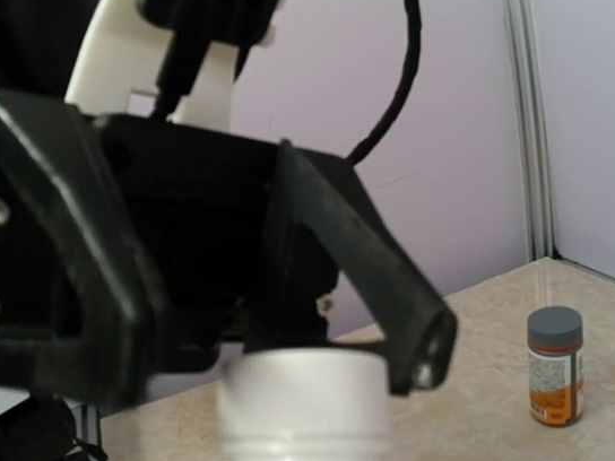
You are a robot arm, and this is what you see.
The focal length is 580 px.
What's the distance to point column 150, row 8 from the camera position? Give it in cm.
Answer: 13.4 cm.
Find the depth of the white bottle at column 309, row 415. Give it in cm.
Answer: 7.8 cm.
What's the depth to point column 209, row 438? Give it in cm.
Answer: 61.5 cm.
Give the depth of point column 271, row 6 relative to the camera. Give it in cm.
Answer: 14.7 cm.
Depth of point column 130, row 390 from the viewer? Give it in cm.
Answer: 7.2 cm.
